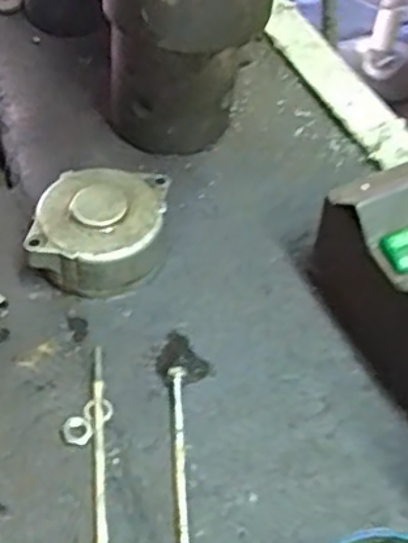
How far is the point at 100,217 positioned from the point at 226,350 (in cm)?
10.9

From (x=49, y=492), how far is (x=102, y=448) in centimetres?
3.5

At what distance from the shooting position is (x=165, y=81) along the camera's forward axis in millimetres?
504

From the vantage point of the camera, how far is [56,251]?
0.44 meters

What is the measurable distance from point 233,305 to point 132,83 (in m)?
0.17

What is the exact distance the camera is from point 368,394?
437 mm

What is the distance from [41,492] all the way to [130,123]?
0.27 metres

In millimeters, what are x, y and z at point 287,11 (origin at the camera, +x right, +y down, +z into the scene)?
(71, -226, 656)

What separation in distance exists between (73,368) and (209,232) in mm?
136

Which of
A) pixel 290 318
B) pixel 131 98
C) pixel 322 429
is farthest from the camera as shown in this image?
pixel 131 98

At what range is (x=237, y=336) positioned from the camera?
0.45 m

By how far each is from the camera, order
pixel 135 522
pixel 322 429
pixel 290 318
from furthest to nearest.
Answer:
pixel 290 318 → pixel 322 429 → pixel 135 522

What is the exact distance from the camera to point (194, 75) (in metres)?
0.50

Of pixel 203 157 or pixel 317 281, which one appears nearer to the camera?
pixel 317 281

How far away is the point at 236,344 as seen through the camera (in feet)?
1.48

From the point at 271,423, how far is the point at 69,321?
13.3cm

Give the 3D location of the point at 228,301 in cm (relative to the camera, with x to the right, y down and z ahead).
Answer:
(1.4, 1.9, 47.2)

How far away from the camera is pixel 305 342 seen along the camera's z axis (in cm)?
45.6

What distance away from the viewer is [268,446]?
1.347 feet

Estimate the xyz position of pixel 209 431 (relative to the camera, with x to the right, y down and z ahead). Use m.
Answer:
(0.003, 0.086, 0.413)

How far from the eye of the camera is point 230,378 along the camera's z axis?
43.6cm

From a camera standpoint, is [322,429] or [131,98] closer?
[322,429]
